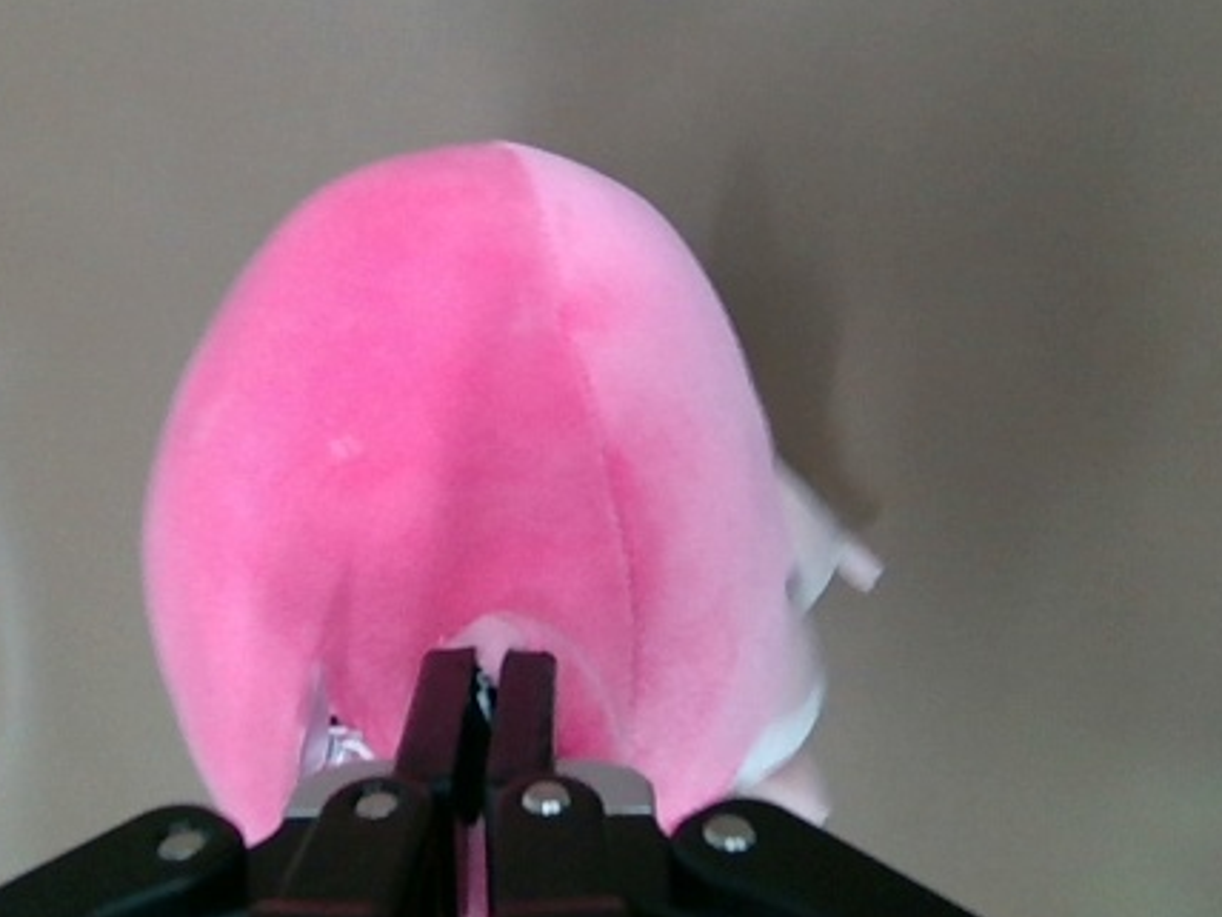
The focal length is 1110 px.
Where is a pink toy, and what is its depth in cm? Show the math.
Pixel: (469, 418)
Edges: (147, 564), (769, 446)
Apparent span = √((769 - 147)² + (564 - 446)²) = 633 px
Actual span ≈ 10.3 cm
Depth = focal length × actual span / apparent span = 1110 × 10.3 / 633 = 18.1 cm
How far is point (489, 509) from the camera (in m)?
0.164
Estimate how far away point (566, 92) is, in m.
0.546
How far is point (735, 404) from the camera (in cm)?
18.9
